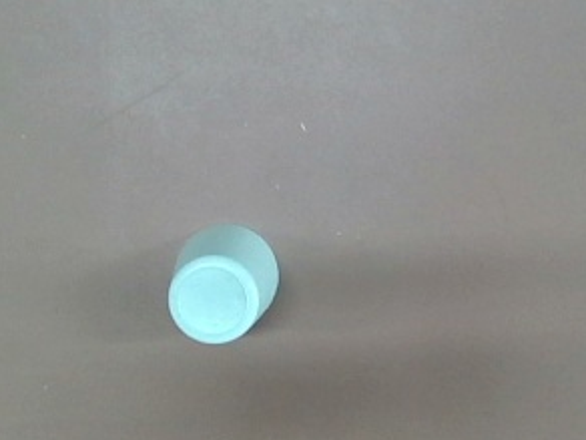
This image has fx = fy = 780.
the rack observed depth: Not found
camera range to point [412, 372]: 57.1 cm
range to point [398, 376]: 57.2 cm
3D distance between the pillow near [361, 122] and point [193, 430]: No pillow in view
